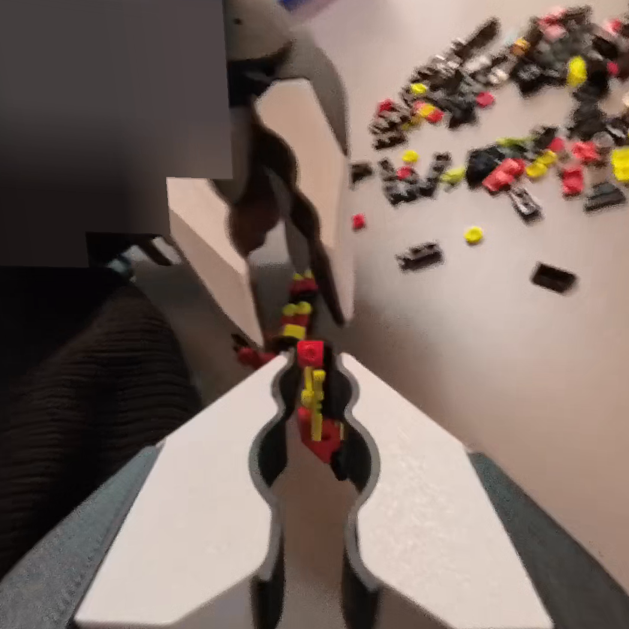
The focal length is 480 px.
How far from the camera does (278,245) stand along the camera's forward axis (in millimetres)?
323

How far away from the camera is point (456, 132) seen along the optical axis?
30.1cm

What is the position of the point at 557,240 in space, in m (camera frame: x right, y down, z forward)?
(0.107, -0.029, 0.220)

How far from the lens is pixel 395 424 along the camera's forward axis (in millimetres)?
99

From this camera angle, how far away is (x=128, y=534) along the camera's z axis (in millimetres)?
71

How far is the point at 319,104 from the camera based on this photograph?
0.203 metres

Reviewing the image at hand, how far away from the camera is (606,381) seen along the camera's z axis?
17.1cm

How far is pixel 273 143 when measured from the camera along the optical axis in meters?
0.195

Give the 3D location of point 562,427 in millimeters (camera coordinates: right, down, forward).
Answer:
(89, 42, 168)

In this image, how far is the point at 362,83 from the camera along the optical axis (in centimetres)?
39.0

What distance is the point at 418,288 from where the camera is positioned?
24.2 centimetres
